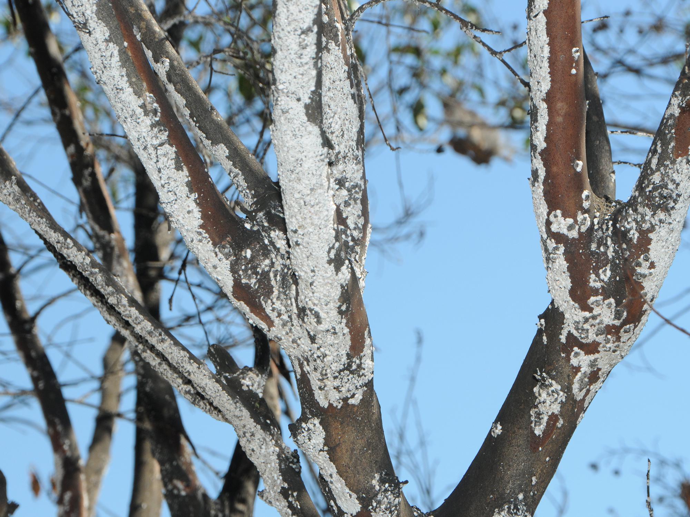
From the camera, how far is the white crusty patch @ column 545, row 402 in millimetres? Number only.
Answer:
993
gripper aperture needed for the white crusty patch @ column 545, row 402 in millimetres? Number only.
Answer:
29
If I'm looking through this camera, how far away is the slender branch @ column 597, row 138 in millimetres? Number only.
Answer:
1044
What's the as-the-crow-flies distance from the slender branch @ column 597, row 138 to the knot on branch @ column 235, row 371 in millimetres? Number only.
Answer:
496
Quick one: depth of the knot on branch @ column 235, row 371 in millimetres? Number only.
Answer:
1061
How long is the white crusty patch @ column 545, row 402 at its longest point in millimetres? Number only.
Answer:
66
